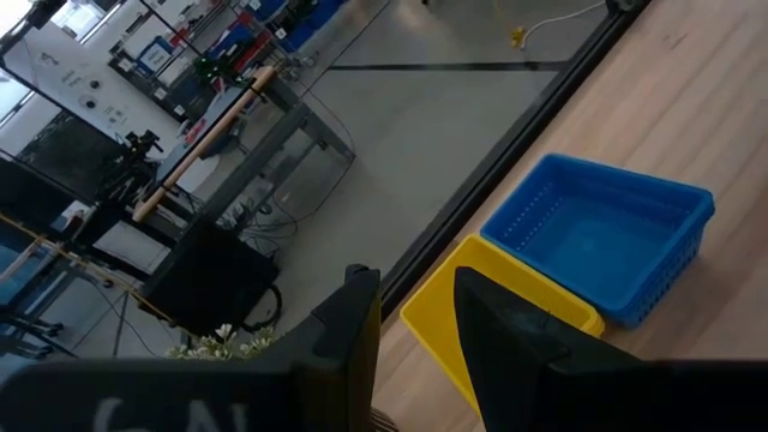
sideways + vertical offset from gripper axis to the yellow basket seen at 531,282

Right 12.1 centimetres, down 11.9 centimetres.

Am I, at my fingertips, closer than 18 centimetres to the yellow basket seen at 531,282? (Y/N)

N.

